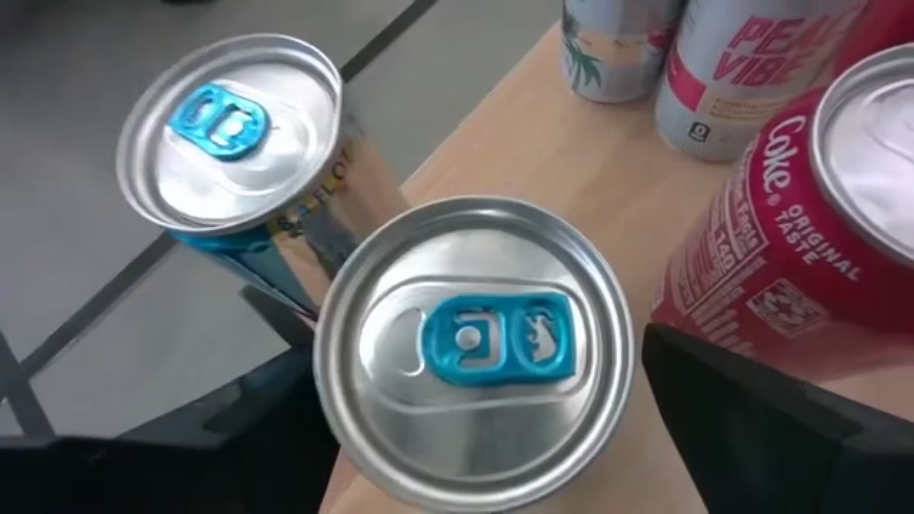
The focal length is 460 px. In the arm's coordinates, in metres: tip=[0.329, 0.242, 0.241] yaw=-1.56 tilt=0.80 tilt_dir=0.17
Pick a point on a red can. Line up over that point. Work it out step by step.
Red can: pixel (786, 286)
Spot straight below the gripper: (503, 341)
Gap right in the picture ≈ 0.064 m
Gap up in the picture ≈ 0.009 m
Picture right, in the arm's axes = (cos(yaw), sin(yaw)) = (cos(-1.56), sin(-1.56)) = (0.011, -1.000)
Picture up, in the arm's axes = (-sin(yaw), cos(yaw)) = (1.000, 0.011)
Move = gap right × picture right + gap up × picture up = 0.064 × (0.011, -1.000) + 0.009 × (1.000, 0.011) = (0.010, -0.064) m
Goal = tip + move = (0.329, 0.242) + (0.010, -0.064) = (0.339, 0.178) m
Distance to move = √(0.010² + (-0.064)²) = 0.065 m
Lined up before the move (within 0.02 m)? 0.065 ≥ 0.02, so no
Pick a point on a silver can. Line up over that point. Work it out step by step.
Silver can: pixel (474, 344)
Spot straight below the gripper: (503, 341)
Gap right in the picture ≈ -0.003 m
Gap up in the picture ≈ -0.009 m
Picture right, in the arm's axes = (cos(yaw), sin(yaw)) = (cos(-1.56), sin(-1.56)) = (0.011, -1.000)
Picture up, in the arm's axes = (-sin(yaw), cos(yaw)) = (1.000, 0.011)
Move = gap right × picture right + gap up × picture up = -0.003 × (0.011, -1.000) + (-0.009) × (1.000, 0.011) = (-0.009, 0.003) m
Goal = tip + move = (0.329, 0.242) + (-0.009, 0.003) = (0.320, 0.245) m
Distance to move = √((-0.009)² + 0.003²) = 0.009 m
Lined up before the move (within 0.02 m)? 0.009 < 0.02, so yes
